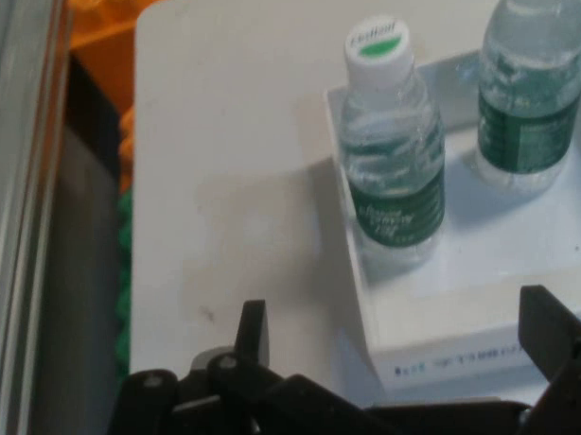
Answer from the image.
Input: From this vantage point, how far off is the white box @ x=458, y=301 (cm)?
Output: 39.1 cm.
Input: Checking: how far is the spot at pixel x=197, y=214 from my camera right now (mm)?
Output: 482 mm.
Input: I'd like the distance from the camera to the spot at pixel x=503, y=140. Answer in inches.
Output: 14.6 in.
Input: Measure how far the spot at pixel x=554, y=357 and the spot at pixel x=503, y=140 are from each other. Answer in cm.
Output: 25.2 cm.
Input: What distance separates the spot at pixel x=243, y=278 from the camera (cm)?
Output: 44.1 cm.
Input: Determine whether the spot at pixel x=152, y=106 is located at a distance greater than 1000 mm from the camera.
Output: Nope.
